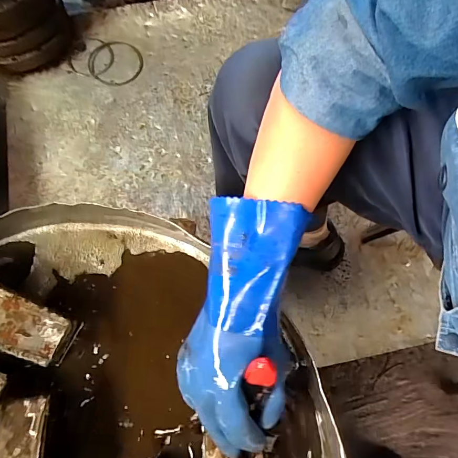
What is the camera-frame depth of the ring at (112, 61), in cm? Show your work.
Edge pixels: (87, 63), (144, 63)
Actual span across the view ~ 14.1 cm
Apparent span = 144 - 87 = 57 px
Focal length ~ 370 px
Depth = focal length * actual span / apparent span = 370 * 14.1 / 57 = 91.5 cm
